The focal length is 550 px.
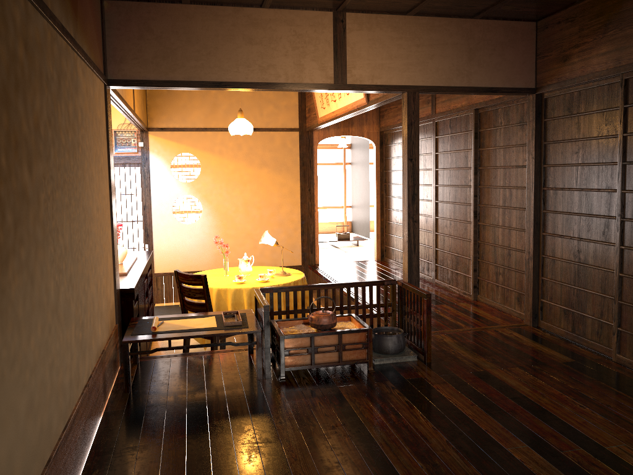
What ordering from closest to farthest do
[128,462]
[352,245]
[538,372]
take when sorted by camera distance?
1. [128,462]
2. [538,372]
3. [352,245]

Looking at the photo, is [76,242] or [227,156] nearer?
[76,242]

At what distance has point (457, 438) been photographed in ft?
9.15

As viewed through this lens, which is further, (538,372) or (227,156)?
(227,156)

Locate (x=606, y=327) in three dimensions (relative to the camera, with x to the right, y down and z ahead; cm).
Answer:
(213, 78, 402)

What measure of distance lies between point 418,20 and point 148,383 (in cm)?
336

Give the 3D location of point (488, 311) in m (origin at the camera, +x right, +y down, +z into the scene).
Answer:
(1.68, 0.87, 5.34)

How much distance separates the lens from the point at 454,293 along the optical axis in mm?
6160

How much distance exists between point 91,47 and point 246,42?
1.15 m

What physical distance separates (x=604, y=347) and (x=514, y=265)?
1264 mm

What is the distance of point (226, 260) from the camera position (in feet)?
19.9

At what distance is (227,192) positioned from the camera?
795 cm

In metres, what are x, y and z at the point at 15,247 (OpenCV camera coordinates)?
(-0.96, 0.08, 1.75)

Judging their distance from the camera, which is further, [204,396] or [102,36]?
[102,36]

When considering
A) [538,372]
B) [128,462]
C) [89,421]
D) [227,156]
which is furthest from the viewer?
[227,156]

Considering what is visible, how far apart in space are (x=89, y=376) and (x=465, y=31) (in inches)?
146

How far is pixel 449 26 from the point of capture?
14.5 feet

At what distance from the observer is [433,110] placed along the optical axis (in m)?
6.56

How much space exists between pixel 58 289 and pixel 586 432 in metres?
2.66

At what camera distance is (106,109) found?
3.80 meters

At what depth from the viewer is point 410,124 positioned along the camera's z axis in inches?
173

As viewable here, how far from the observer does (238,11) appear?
159 inches

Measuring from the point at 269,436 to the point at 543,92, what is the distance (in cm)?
348
